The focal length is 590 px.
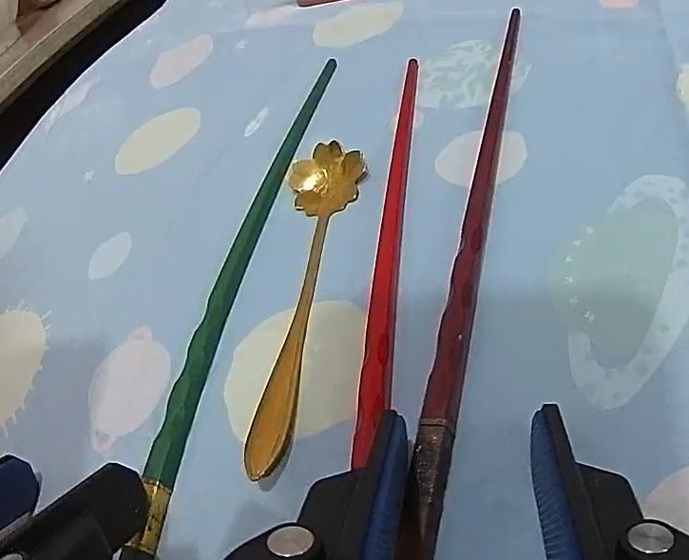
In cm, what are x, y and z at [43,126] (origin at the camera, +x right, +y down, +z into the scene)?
(-22.8, -10.9, 38.6)

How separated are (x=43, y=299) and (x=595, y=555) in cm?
23.4

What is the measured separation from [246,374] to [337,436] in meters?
0.037

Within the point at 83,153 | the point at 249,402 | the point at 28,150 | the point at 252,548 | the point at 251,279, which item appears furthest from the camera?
the point at 28,150

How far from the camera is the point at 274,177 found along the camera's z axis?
8.66 inches

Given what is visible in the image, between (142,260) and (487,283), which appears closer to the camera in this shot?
(487,283)

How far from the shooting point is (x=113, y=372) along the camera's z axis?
18.7cm

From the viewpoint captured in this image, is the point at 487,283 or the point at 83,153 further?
the point at 83,153

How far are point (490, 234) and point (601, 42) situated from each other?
114 mm

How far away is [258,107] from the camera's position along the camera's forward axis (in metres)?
0.265

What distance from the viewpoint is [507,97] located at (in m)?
0.203

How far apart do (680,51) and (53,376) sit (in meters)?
0.268

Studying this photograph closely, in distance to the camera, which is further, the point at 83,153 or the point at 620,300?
the point at 83,153

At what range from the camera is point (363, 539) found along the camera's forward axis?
8.2 centimetres

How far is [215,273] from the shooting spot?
19.8 centimetres

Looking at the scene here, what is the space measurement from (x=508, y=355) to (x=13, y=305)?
0.722 ft

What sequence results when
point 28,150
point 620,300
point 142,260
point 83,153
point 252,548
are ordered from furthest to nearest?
1. point 28,150
2. point 83,153
3. point 142,260
4. point 620,300
5. point 252,548

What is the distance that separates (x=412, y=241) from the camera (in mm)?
173

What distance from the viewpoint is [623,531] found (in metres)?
0.072

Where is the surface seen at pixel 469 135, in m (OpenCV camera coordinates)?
(0.042, -0.050, 0.196)

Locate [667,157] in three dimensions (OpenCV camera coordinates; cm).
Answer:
(9.7, -3.8, 15.7)

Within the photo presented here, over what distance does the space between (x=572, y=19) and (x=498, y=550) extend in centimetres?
22.2

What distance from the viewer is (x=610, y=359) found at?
4.89 inches
